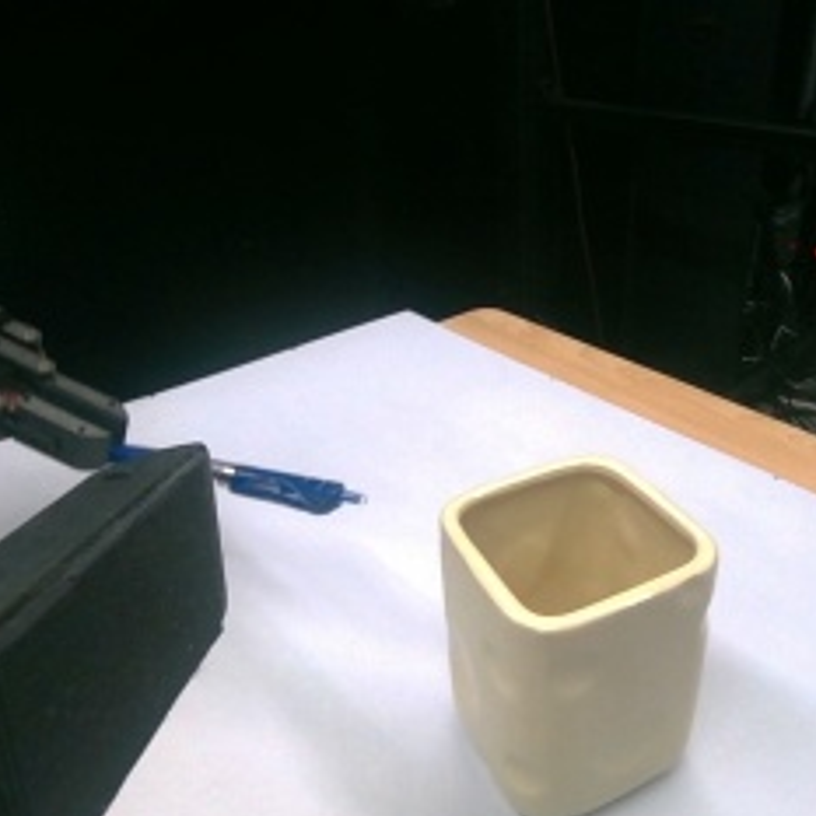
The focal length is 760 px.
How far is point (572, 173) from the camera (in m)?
1.53
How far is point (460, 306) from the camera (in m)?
1.65
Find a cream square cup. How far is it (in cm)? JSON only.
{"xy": [579, 562], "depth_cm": 32.4}
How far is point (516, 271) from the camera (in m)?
1.58
